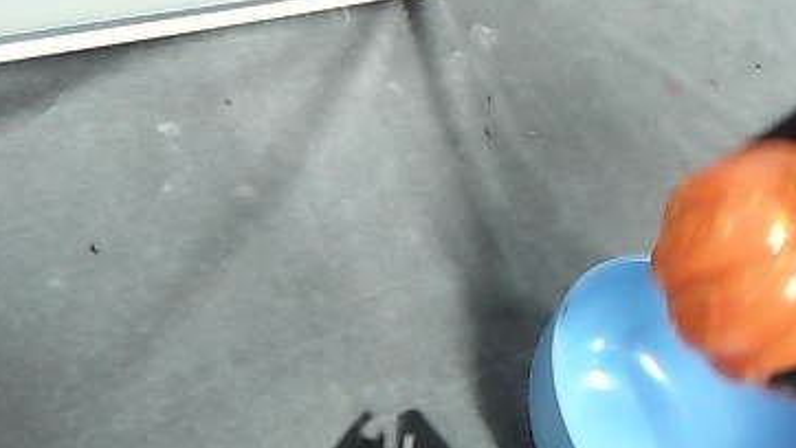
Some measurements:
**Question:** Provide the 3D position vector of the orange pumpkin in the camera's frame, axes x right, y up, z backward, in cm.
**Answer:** (11.4, -2.0, -29.6)

